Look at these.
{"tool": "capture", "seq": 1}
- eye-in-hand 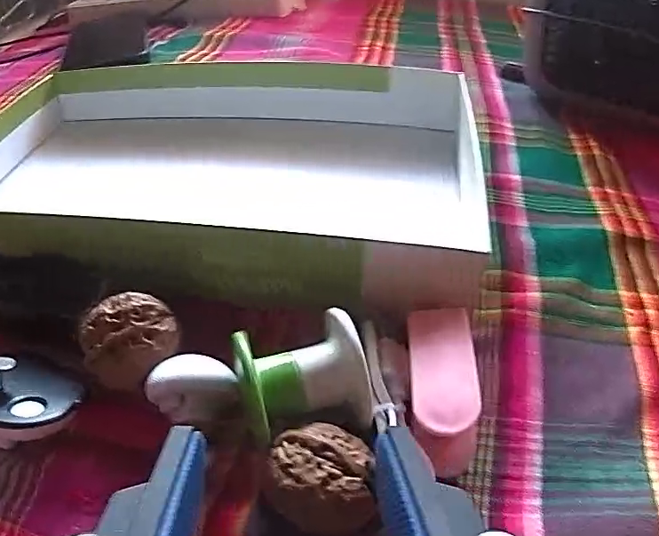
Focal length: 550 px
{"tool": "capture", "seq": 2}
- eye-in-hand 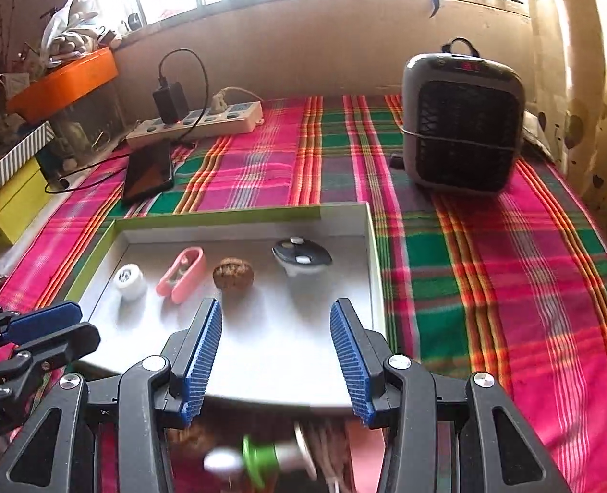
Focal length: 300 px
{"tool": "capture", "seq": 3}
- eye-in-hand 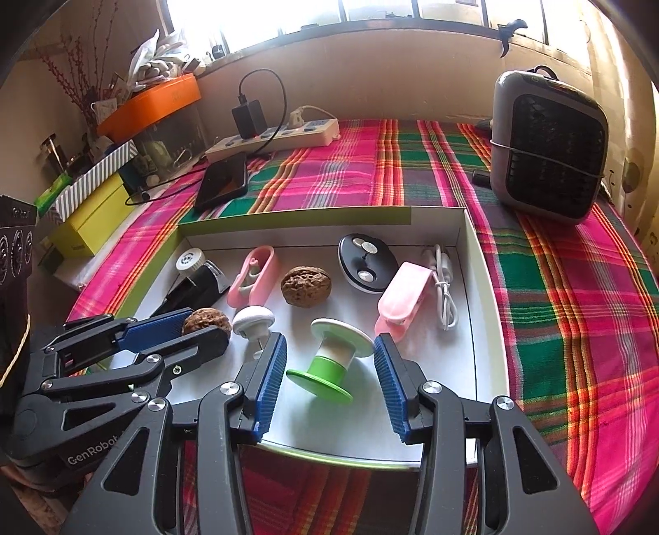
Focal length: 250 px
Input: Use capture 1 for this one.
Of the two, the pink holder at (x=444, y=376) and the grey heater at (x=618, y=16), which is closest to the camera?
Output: The pink holder
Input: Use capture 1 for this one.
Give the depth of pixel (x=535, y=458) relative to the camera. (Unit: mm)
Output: 143 mm
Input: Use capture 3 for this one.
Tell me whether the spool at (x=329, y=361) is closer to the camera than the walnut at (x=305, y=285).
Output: Yes
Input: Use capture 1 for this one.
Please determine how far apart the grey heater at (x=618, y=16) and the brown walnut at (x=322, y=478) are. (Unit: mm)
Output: 297 mm
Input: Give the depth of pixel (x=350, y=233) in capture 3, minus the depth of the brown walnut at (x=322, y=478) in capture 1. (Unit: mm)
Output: 61 mm
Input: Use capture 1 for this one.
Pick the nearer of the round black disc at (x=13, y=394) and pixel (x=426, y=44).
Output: The round black disc at (x=13, y=394)
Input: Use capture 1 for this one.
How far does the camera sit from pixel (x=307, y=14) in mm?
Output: 479 mm
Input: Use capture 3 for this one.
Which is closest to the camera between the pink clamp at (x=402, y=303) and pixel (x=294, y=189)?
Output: The pink clamp at (x=402, y=303)
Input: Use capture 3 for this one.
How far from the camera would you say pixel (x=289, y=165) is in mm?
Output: 310 mm
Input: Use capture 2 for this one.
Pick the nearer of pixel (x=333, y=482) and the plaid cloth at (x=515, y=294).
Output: Pixel (x=333, y=482)
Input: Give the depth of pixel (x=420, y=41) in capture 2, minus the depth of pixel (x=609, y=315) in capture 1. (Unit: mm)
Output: 225 mm
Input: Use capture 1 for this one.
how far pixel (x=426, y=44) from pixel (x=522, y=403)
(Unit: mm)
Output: 335 mm
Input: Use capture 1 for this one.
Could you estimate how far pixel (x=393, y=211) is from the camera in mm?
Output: 228 mm
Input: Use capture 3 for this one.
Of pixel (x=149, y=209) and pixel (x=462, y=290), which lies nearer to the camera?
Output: Pixel (x=462, y=290)
